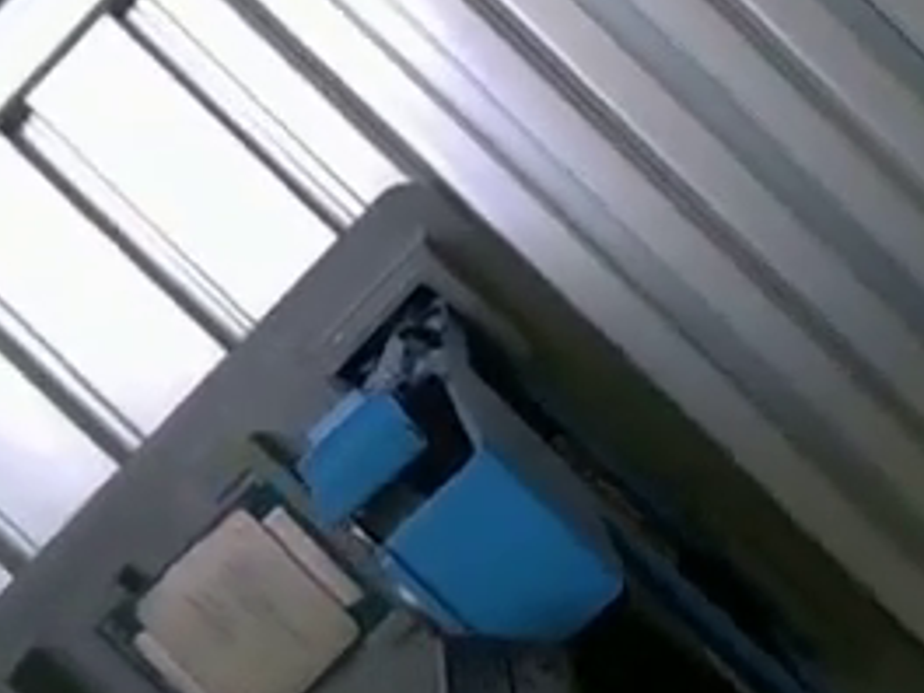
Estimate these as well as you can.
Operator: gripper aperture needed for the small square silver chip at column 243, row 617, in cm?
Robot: Approximately 4.9 centimetres.
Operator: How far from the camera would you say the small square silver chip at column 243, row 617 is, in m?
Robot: The small square silver chip at column 243, row 617 sits about 0.319 metres away.
